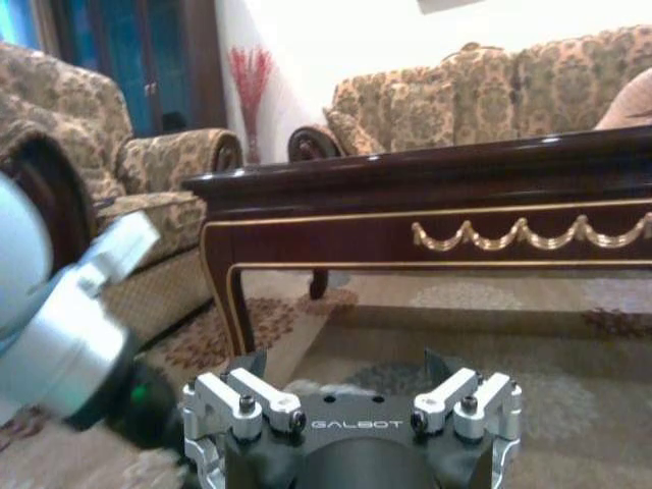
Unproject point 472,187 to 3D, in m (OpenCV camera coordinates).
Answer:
(0.311, -0.102, 0.716)

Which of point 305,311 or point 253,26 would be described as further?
point 253,26

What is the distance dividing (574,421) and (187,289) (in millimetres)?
1409

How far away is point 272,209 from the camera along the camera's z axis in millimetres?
876

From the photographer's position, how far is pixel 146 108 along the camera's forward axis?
301.1 cm

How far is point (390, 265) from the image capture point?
31.60 inches

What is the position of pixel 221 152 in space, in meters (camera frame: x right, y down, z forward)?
(-0.548, -0.374, 1.677)

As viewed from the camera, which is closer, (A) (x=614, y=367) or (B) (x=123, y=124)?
(A) (x=614, y=367)

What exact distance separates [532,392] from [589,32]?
226.9 cm

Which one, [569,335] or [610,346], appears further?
[569,335]

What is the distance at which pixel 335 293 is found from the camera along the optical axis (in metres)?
1.668

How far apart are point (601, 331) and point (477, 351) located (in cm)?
43.5

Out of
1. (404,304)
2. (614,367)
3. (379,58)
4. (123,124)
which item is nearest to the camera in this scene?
(614,367)

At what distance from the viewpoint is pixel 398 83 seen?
231.7cm

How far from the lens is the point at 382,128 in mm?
2393

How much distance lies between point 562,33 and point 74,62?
4.162m

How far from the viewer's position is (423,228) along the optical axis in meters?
0.763

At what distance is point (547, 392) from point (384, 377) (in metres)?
0.435

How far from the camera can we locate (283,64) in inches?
114.22

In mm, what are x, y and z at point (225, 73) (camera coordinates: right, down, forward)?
(-973, -1243, 3091)

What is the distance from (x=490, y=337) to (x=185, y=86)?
110.42 inches

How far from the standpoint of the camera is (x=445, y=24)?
2471 millimetres

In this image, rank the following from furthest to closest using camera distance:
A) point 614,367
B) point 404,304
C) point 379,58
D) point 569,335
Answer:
point 379,58
point 404,304
point 569,335
point 614,367
